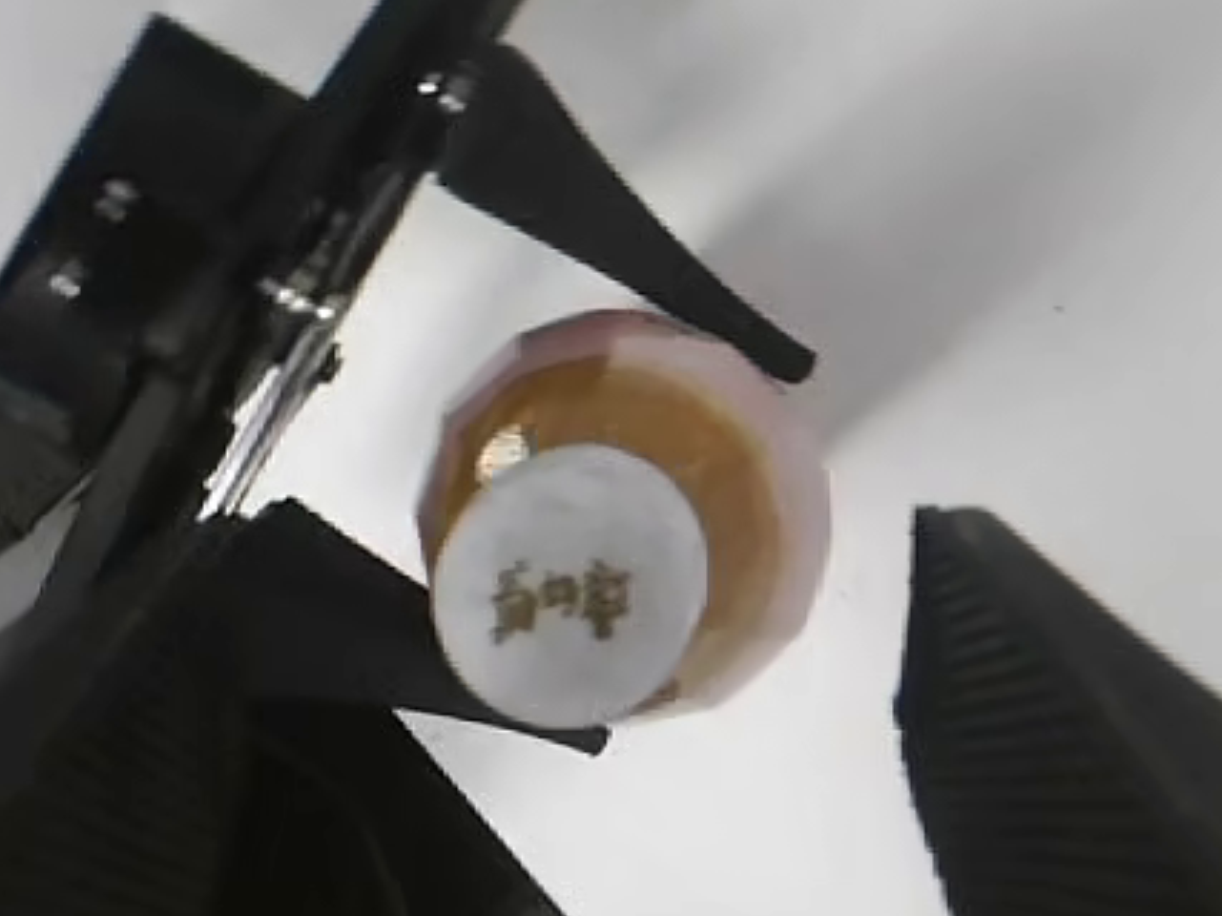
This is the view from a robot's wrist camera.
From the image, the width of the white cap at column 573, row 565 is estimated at 0.03 meters.
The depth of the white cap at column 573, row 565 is 0.16 meters.
